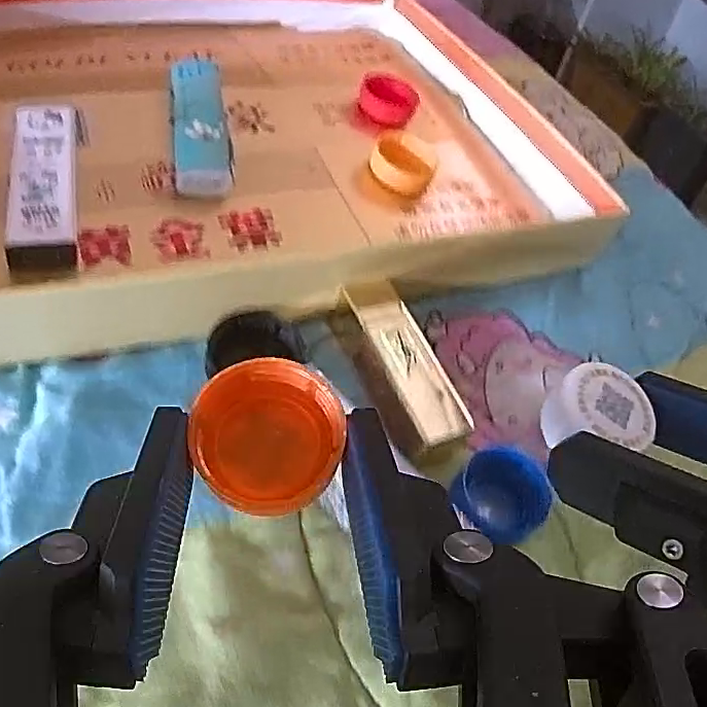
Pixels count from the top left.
<question>Should a planner that only sees the right half of the picture be able to grasp the shallow cardboard tray near [99, 324]?</question>
<answer>no</answer>
<question>If the translucent orange lid is to end up where the red cap near [387, 100] is now, must it go left or right in the camera view?</question>
<answer>right</answer>
<question>Using pixel coordinates with the origin at the top-left corner, does the translucent orange lid have a smaller x value than the red cap near [387, 100]?</question>
<answer>yes</answer>
